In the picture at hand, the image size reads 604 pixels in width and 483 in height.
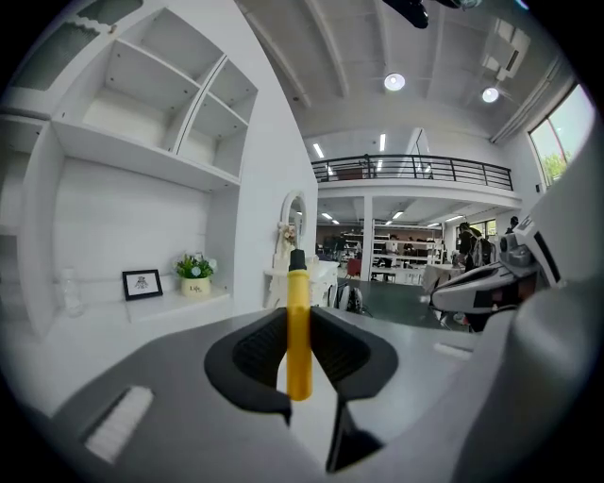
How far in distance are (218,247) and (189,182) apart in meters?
0.327

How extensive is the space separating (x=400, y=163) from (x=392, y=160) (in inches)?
10.93

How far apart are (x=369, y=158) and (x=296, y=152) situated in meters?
3.255

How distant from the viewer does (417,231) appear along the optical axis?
4.198 m

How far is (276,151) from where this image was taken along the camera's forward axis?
119.9 cm

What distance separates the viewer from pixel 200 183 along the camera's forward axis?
53.8 centimetres

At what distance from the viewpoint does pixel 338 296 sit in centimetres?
198.6

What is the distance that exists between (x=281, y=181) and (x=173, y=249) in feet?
3.554

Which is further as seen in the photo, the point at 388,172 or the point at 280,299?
the point at 388,172

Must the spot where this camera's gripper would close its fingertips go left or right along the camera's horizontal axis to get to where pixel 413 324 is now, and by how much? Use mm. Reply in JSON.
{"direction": "right", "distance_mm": 1653}

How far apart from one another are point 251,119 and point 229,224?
541mm

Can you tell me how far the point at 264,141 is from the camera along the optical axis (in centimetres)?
101.7

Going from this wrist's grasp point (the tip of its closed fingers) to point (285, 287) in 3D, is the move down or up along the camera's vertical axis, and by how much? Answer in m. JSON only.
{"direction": "down", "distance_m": 0.335}

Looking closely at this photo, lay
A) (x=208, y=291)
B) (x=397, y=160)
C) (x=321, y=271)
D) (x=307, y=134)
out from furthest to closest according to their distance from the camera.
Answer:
1. (x=307, y=134)
2. (x=397, y=160)
3. (x=321, y=271)
4. (x=208, y=291)

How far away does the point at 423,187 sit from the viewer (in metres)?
2.909

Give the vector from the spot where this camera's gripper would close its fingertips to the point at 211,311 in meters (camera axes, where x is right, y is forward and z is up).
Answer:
(-0.310, 0.322, -0.207)

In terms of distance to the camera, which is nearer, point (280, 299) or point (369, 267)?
point (280, 299)

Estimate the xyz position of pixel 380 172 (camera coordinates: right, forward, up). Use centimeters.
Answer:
(248.3, 361.0, 197.5)

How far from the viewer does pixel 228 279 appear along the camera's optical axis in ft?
1.931

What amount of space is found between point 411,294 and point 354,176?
11.534 feet

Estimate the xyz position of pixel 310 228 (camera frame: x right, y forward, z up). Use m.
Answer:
(0.211, 2.072, 0.151)

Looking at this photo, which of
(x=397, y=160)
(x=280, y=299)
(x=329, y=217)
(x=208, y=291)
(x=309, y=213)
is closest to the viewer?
(x=208, y=291)

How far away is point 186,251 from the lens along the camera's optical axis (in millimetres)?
585

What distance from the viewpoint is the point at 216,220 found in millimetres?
640

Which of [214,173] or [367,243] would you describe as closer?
[214,173]

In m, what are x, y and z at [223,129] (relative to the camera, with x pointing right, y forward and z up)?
(-0.370, 0.566, 0.553)

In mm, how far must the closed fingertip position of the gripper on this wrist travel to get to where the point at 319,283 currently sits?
1038
